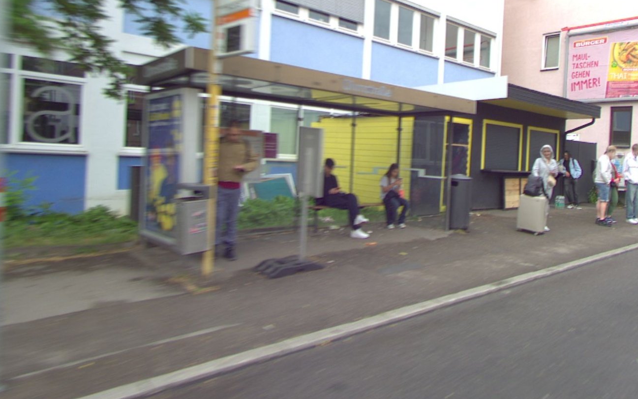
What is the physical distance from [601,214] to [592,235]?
226 centimetres

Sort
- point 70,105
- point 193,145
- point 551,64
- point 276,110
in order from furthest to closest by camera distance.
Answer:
point 551,64
point 276,110
point 70,105
point 193,145

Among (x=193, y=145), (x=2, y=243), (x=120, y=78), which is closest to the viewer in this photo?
(x=193, y=145)

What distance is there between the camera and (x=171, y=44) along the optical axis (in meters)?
6.29

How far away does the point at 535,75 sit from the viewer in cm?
2040

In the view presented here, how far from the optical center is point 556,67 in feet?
64.9

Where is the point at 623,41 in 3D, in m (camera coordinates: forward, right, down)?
(17.54, 11.56, -5.75)

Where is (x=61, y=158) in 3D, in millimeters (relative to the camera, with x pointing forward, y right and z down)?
(10048, -5157, -808)

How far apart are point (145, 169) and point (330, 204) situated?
313 centimetres

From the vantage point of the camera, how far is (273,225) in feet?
28.0

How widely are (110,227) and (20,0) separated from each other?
16.1 feet

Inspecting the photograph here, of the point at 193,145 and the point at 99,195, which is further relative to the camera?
the point at 99,195

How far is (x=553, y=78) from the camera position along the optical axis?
65.0ft

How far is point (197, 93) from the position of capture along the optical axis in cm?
595

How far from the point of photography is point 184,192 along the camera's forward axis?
5.95 m

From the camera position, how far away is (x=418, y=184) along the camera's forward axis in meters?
10.7

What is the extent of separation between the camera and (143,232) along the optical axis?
7.08 m

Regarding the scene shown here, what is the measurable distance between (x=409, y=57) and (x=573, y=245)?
9482 mm

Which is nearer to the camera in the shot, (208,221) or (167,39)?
(208,221)

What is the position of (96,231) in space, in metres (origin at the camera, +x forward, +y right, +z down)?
(7.87, -3.46, 0.48)

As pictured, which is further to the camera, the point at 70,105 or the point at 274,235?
the point at 70,105

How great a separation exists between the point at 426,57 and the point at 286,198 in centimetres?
798

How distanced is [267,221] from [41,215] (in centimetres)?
390
